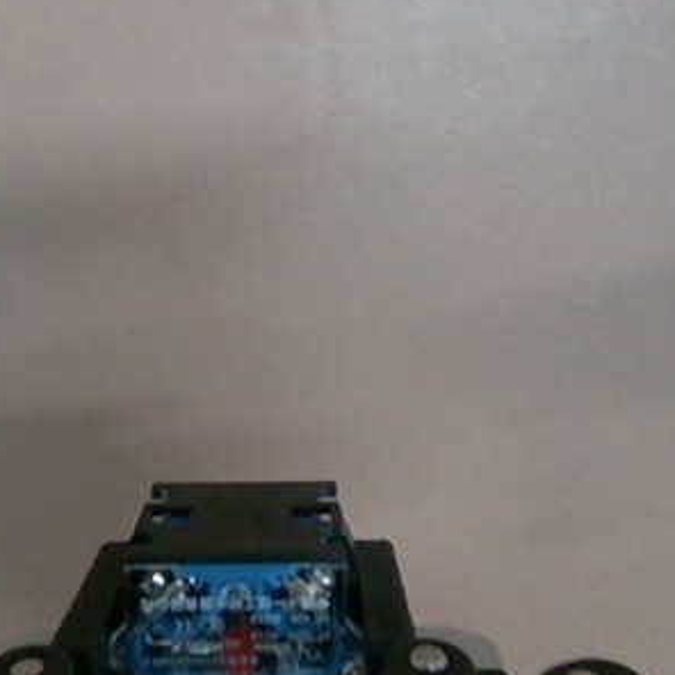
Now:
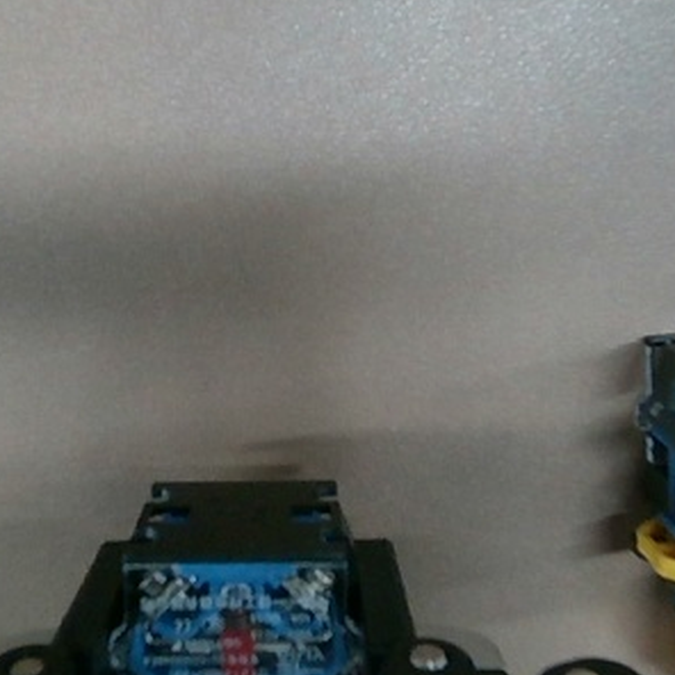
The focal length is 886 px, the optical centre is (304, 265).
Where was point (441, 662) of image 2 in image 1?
on the gripper
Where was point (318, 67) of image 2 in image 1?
out of view
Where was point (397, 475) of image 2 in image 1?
out of view
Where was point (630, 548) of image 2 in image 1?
out of view
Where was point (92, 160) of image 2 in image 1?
[614, 253]
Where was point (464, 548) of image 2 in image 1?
out of view
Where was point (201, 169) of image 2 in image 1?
out of view
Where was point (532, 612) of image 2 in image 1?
out of view
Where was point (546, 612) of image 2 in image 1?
out of view
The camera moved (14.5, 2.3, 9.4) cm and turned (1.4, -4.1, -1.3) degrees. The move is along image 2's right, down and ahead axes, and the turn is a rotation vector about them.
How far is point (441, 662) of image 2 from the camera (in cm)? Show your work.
In image 1: it moves with the camera, so can't triangulate
Depth by eye ≈ 11.5 cm
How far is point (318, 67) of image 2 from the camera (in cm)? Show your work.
In image 1: out of view, so can't triangulate
Depth by eye ≈ 15.1 cm
